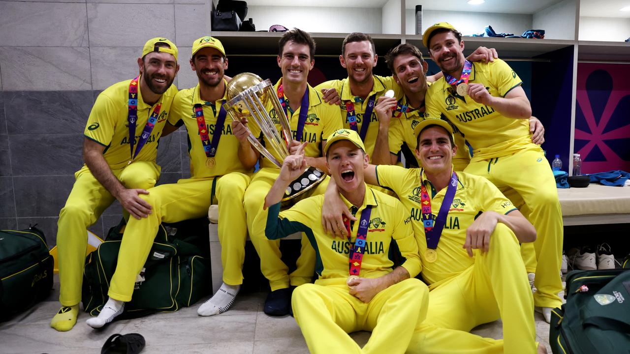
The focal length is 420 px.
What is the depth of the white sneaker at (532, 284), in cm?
277.6
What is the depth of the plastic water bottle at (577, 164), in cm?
435.2
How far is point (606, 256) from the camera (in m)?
3.189
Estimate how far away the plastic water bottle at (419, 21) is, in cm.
384.4
